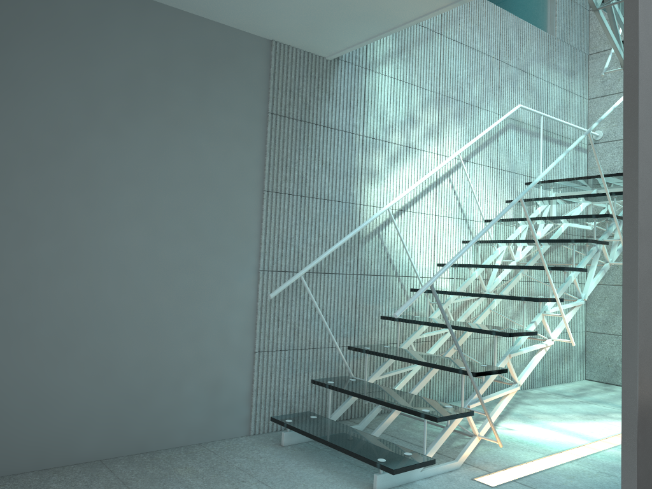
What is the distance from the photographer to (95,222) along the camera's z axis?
2.36 metres

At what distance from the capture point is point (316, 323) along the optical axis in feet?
9.96

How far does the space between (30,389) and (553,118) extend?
3.95 m

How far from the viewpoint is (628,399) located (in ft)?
3.33

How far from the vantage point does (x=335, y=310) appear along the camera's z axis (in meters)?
3.12

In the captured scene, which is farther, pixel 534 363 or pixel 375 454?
pixel 534 363

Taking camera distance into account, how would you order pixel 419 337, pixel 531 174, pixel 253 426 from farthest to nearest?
1. pixel 531 174
2. pixel 419 337
3. pixel 253 426

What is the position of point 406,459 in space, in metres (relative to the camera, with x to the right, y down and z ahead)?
(0.31, 0.91, 2.19)

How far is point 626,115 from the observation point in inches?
41.8

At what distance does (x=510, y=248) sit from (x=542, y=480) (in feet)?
5.73

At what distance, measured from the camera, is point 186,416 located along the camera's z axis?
2576 mm

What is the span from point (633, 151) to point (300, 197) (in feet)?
6.84

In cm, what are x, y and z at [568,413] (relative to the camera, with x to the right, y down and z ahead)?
(152, 118, 354)

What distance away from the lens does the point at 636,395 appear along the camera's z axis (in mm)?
1006

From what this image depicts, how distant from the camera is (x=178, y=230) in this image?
2.58 meters

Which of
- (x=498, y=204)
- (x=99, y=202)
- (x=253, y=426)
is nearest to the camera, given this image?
(x=99, y=202)

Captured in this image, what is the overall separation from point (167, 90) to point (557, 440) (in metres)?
2.61

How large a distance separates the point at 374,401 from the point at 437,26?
249 cm

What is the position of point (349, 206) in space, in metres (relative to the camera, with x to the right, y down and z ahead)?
(0.13, -0.10, 3.21)

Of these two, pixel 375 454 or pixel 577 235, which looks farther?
pixel 577 235

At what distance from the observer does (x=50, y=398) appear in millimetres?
2229

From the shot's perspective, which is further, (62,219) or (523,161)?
(523,161)

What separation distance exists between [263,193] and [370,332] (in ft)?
3.46
